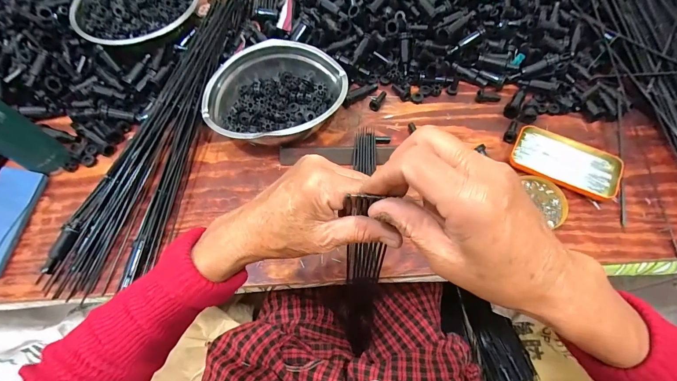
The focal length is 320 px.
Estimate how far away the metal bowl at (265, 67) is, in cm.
49.7
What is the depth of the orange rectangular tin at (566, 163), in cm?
46.9
